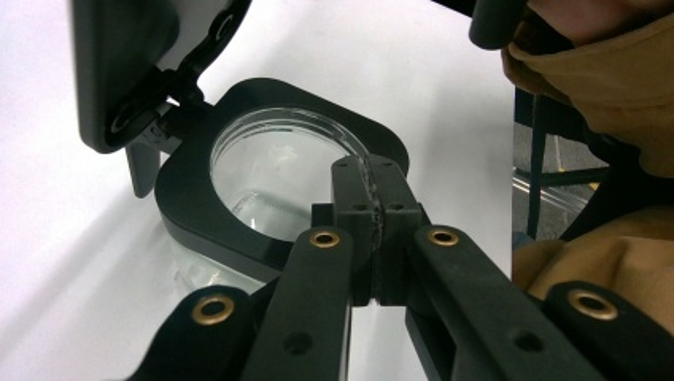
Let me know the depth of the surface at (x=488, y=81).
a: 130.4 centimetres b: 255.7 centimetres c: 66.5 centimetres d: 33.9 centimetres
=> d
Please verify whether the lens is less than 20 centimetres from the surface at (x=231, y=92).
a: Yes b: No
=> a
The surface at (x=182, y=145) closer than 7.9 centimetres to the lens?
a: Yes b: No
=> b
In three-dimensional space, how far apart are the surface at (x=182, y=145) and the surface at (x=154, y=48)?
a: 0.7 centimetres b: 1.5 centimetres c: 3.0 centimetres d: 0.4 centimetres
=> c
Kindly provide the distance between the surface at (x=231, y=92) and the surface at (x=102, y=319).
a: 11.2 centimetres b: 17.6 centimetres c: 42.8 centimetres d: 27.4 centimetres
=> a
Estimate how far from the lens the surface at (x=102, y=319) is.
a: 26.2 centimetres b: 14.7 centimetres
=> b
